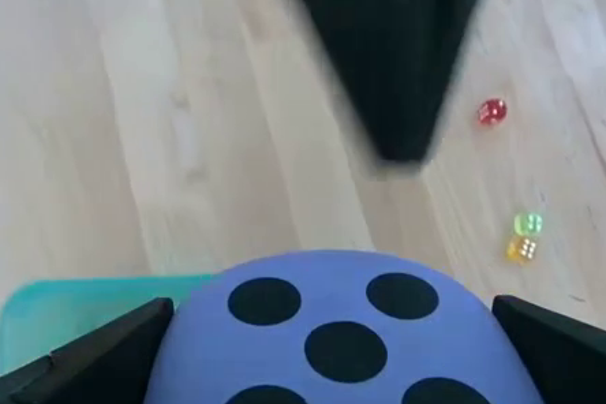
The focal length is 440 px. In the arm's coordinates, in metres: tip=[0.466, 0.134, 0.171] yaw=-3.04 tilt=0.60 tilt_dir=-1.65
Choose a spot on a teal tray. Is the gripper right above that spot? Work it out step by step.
Teal tray: at (53, 310)
Spot straight below the gripper: (333, 313)
Error right in the picture ≈ -0.129 m
Error up in the picture ≈ 0.011 m
Picture right, in the arm's axes = (cos(yaw), sin(yaw)) = (cos(-3.04), sin(-3.04)) = (-0.995, -0.101)
Picture up, in the arm's axes = (-sin(yaw), cos(yaw)) = (0.101, -0.995)
Move = error right × picture right + error up × picture up = -0.129 × (-0.995, -0.101) + 0.011 × (0.101, -0.995) = (0.129, 0.002) m
Goal = tip + move = (0.466, 0.134) + (0.129, 0.002) = (0.595, 0.136) m
Distance to move = √(0.129² + 0.002²) = 0.129 m
Lined up (within 0.02 m)? 0.129 ≥ 0.02, so no
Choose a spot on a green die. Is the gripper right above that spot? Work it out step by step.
Green die: at (527, 221)
Spot straight below the gripper: (333, 313)
Error right in the picture ≈ 0.173 m
Error up in the picture ≈ 0.073 m
Picture right, in the arm's axes = (cos(yaw), sin(yaw)) = (cos(-3.04), sin(-3.04)) = (-0.995, -0.101)
Picture up, in the arm's axes = (-sin(yaw), cos(yaw)) = (0.101, -0.995)
Move = error right × picture right + error up × picture up = 0.173 × (-0.995, -0.101) + 0.073 × (0.101, -0.995) = (-0.165, -0.090) m
Goal = tip + move = (0.466, 0.134) + (-0.165, -0.090) = (0.301, 0.044) m
Distance to move = √((-0.165)² + (-0.090)²) = 0.188 m
Lined up (within 0.02 m)? 0.188 ≥ 0.02, so no
